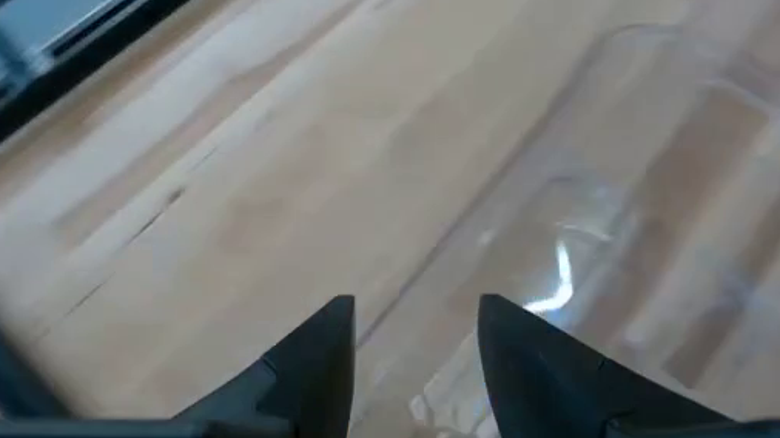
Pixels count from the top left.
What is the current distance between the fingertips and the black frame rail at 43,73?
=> 32 cm in a straight line.
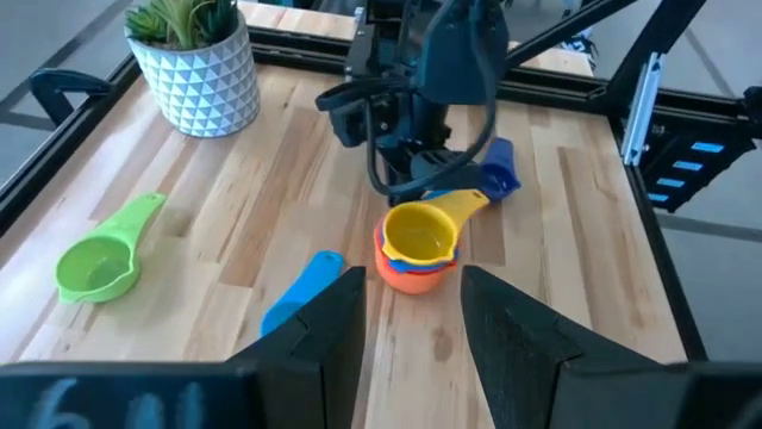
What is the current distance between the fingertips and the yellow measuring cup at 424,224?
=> 27 cm in a straight line.
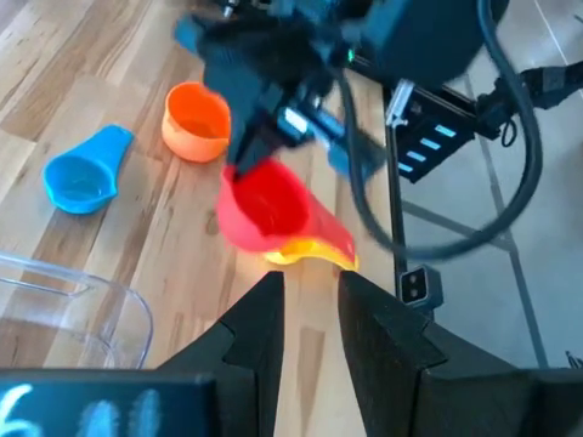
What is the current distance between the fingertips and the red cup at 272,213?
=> 24 cm in a straight line.
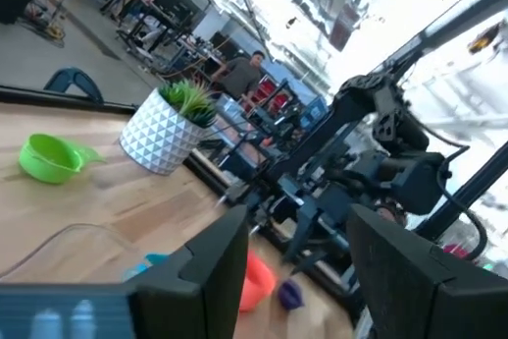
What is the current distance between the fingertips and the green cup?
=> 42 cm in a straight line.
